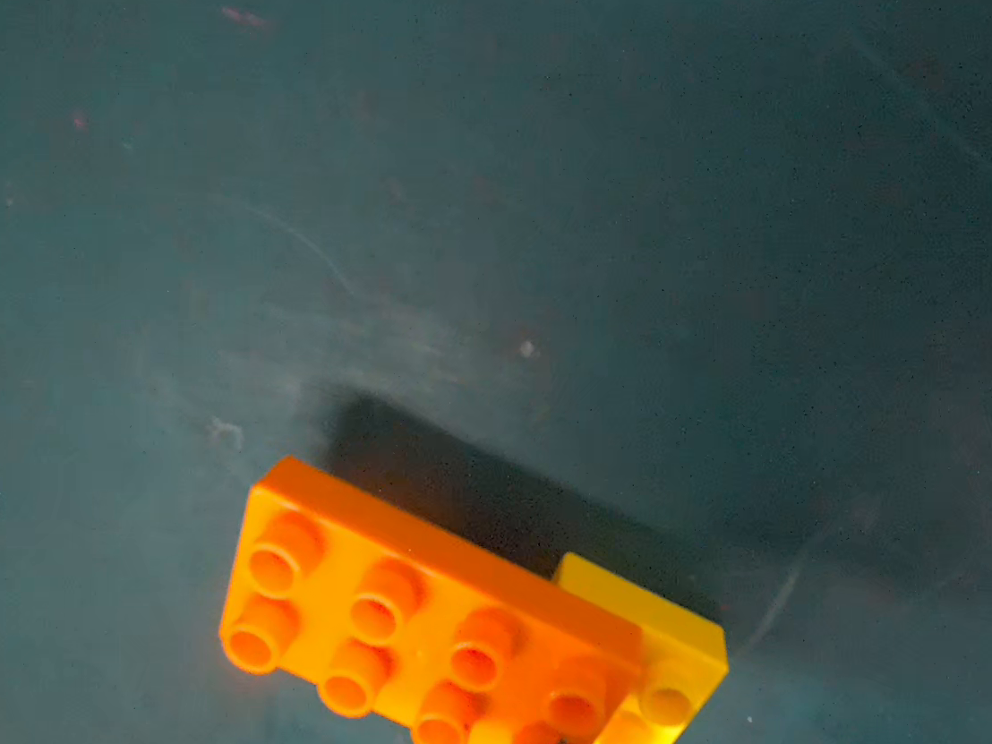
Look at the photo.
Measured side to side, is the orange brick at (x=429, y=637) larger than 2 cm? yep
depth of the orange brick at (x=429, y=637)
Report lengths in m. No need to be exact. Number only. 0.09
